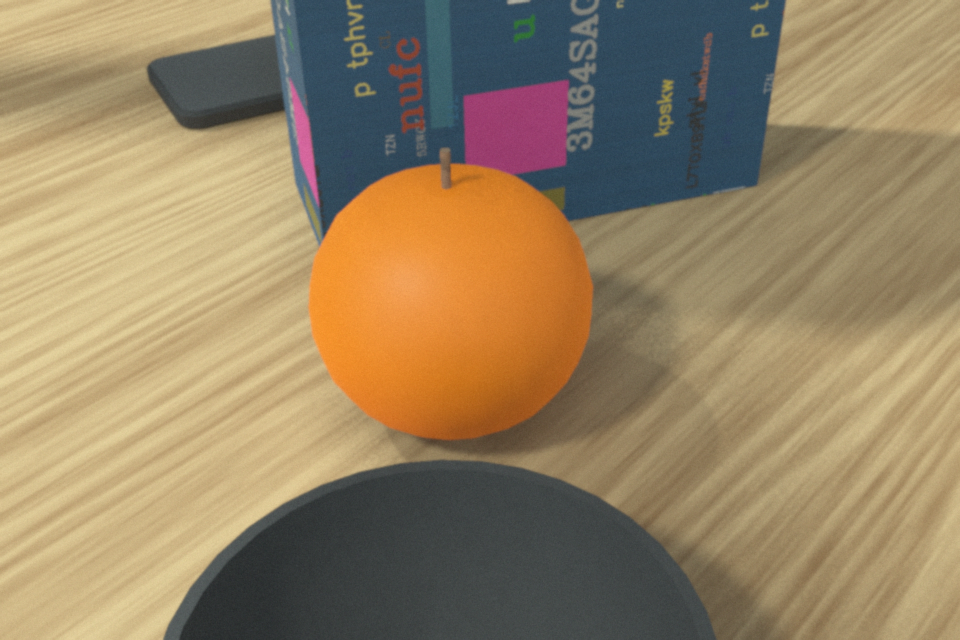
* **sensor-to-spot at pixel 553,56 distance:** 34 cm.
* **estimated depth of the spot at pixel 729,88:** 37 cm.
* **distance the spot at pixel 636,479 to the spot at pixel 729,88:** 16 cm.
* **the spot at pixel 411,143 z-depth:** 35 cm.
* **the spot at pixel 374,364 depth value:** 26 cm.
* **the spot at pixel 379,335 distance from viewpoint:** 25 cm.
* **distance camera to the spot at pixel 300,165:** 38 cm.
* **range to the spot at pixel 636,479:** 28 cm.
